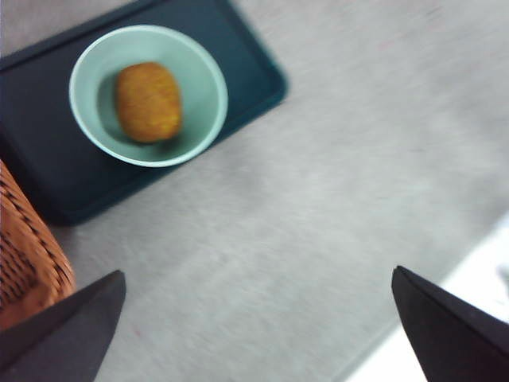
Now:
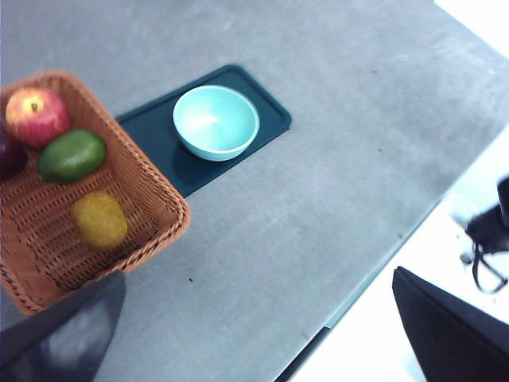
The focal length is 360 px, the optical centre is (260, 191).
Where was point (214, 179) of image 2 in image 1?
[148, 187]
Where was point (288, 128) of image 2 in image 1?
[280, 102]
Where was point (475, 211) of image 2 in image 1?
out of view
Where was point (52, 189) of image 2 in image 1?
out of view
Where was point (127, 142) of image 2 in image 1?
out of view
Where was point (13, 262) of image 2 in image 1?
out of view
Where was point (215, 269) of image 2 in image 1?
[126, 345]
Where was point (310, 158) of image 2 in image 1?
[307, 159]
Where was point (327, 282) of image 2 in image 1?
[297, 369]
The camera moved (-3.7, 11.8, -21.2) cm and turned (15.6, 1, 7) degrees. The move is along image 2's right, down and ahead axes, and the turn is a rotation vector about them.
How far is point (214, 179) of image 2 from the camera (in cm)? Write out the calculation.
Match in image 1: (148, 187)
Lens distortion: small
Without the rotation = (148, 187) rotated by (-15.6, -1, -7) degrees = (143, 302)
Parallax in y = 302 - 179 = 123 px
Pixels from centre = 302 - 191 = 111 px
Depth = (focal length · move down - pixels from centre · move ahead) / parallax = (360 · 11.8 - 111 · (-21.2)) / 123 = (4248 - (-2353.2)) / 123 = 6601.2 / 123 = 53.7 cm
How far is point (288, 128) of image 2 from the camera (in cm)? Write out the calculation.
Match in image 1: (280, 102)
Lens distortion: small
Without the rotation = (280, 102) rotated by (-15.6, -1, -7) degrees = (268, 200)
Parallax in y = 200 - 128 = 72 px
Pixels from centre = 200 - 191 = 9 px
Depth = (focal length · move down - pixels from centre · move ahead) / parallax = (360 · 11.8 - 9 · (-21.2)) / 72 = (4248 - (-190.8)) / 72 = 4438.8 / 72 = 61.7 cm
